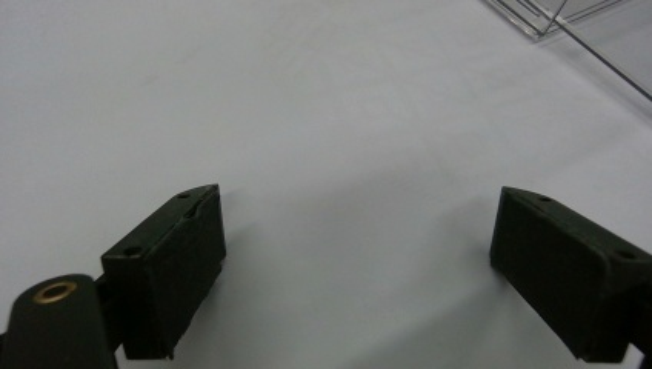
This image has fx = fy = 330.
Find the real distance, not the image one, between the point at (457, 28) and the spot @ (568, 29).
Approx. 46 mm.

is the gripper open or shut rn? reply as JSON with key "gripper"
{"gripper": "open"}

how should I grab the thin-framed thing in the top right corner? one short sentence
Move the gripper over to it first, then pinch one of its thin bars gently so it doesn't bend or snap.

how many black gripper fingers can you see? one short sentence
There are two black gripper fingers in view.

Which one is more in the foreground, the point at (472, 337) or the spot @ (568, 29)?
The point at (472, 337).

